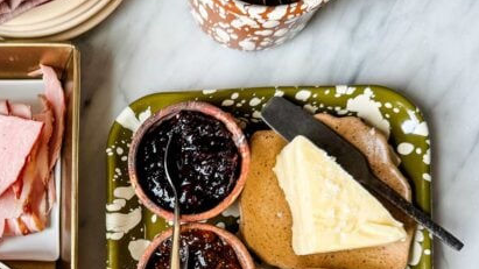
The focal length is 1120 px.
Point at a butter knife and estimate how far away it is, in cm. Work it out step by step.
Location: (347, 160)
Opposite edges: (268, 101), (462, 246)
Span in the image = √((462 − 268)² + (246 − 101)²) = 242 px
Real span ≈ 17.0 cm
Depth = focal length × real span ÷ span in the image = 1120 × 17.0 ÷ 242 = 78.7 cm
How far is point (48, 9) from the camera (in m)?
0.797
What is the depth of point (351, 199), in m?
0.770
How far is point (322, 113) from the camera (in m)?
0.808
